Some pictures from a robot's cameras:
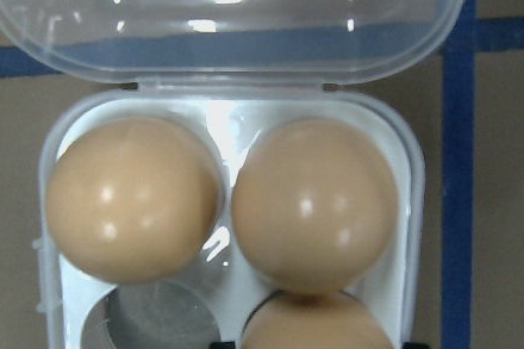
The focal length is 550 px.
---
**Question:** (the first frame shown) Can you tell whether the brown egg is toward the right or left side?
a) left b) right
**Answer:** a) left

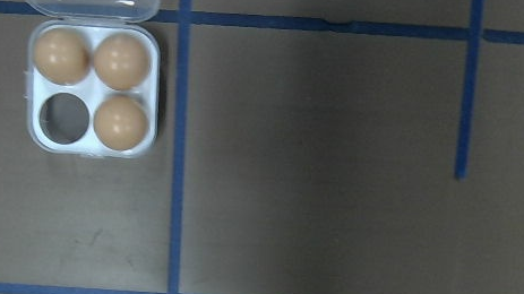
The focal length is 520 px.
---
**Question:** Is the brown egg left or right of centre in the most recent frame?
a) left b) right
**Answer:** a) left

